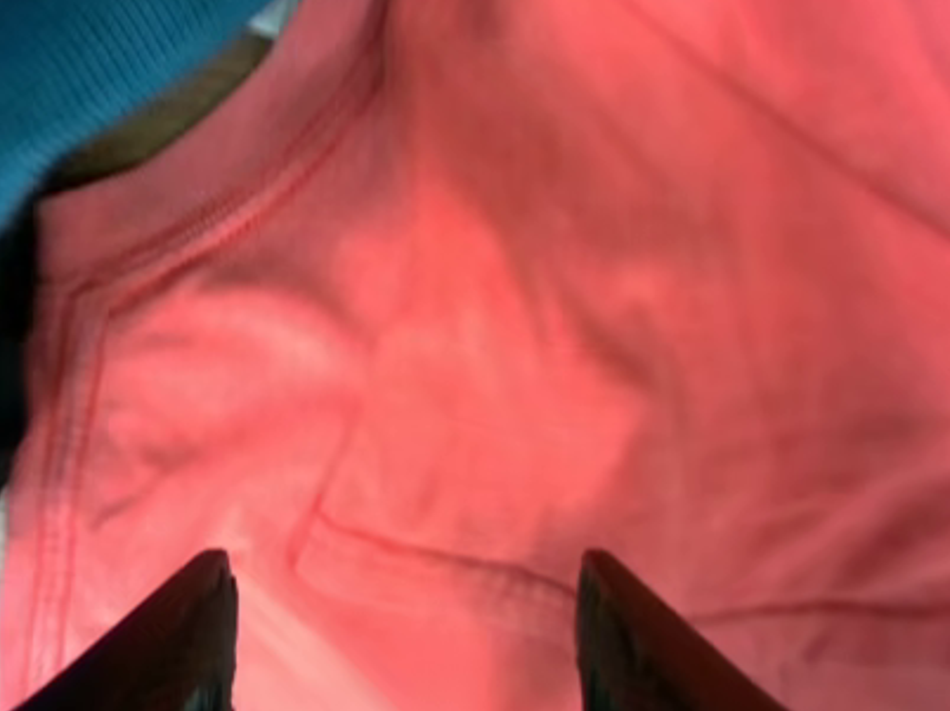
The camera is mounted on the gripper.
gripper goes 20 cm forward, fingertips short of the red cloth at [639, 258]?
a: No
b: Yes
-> a
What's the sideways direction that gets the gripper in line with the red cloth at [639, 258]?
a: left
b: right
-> b
